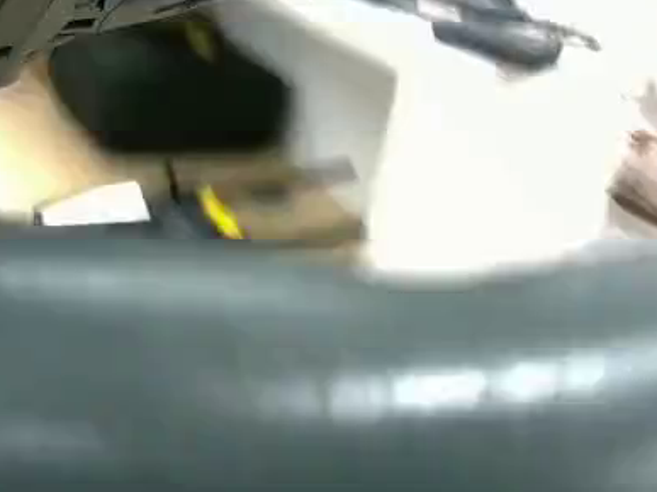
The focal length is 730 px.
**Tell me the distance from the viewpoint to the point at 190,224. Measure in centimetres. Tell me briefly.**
It's about 55.8 centimeters away.

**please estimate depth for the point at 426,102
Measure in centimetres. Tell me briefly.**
Looks like 38.5 centimeters.

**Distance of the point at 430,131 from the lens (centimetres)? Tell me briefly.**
39.6 centimeters from the camera.

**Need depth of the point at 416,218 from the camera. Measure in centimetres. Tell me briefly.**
42.0 centimeters.

